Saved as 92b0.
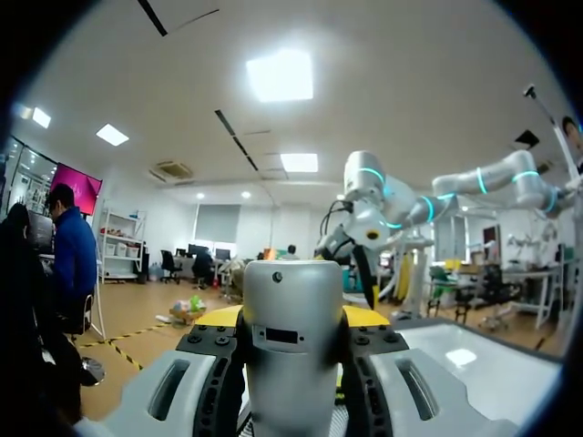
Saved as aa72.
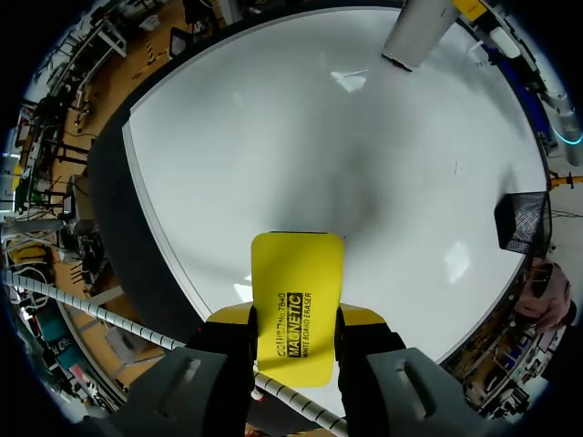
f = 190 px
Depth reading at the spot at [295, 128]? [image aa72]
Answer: 0.17 m.
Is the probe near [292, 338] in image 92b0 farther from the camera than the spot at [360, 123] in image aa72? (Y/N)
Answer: N.
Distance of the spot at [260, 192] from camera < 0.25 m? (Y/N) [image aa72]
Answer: Y.
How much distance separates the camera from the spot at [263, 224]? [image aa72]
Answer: 0.17 m.
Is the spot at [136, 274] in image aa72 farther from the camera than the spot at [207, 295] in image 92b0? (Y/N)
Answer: N.
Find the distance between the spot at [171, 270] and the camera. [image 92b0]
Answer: 4.20 m.
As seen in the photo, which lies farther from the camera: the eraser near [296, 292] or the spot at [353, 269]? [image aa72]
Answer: The spot at [353, 269].
